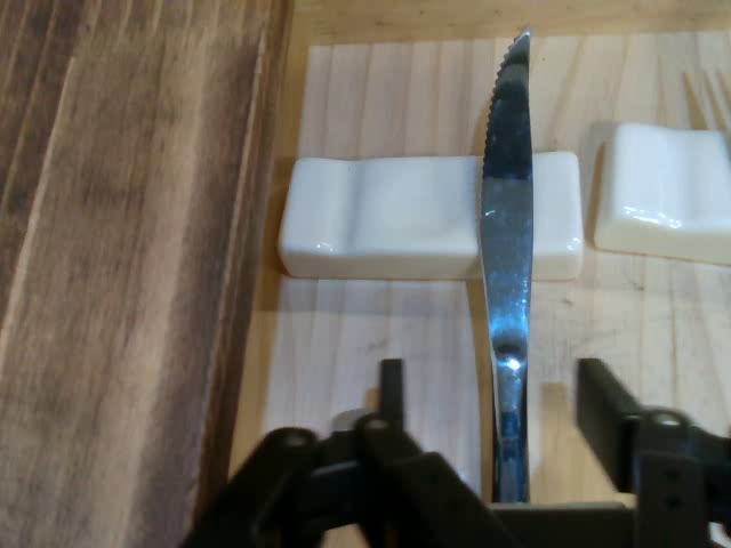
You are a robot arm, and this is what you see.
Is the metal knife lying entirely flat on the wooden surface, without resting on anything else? No, it is not.
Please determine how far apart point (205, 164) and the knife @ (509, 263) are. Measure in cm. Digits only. 11.5
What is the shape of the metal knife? The knife is long and narrow, with a pointed tip.
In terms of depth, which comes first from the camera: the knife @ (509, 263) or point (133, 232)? point (133, 232)
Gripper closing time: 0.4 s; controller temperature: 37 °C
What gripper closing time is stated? 0.4 s
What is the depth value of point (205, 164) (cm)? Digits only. 15.4
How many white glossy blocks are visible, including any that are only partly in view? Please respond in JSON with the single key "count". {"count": 2}
